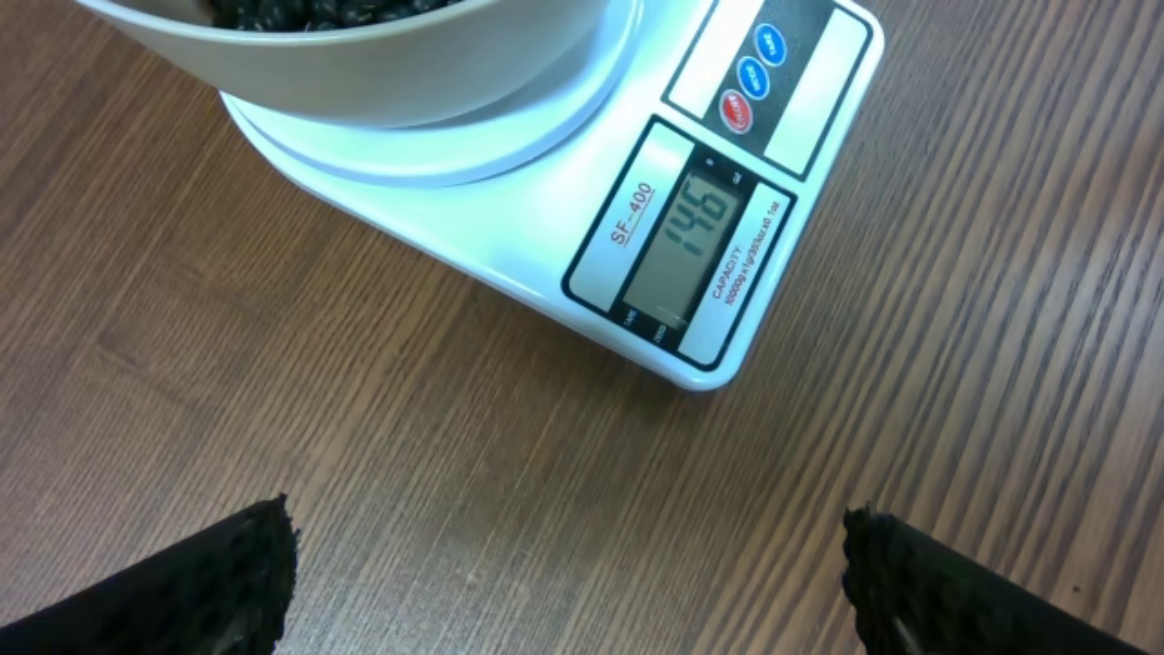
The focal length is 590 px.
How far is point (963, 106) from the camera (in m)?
0.22
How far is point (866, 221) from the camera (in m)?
0.21
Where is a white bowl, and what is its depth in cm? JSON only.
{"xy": [410, 71], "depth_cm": 11.9}
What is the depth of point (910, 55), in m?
0.23
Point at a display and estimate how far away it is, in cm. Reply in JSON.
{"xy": [697, 219], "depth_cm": 19.0}
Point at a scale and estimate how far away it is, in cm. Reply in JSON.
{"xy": [612, 193], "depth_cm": 18.7}
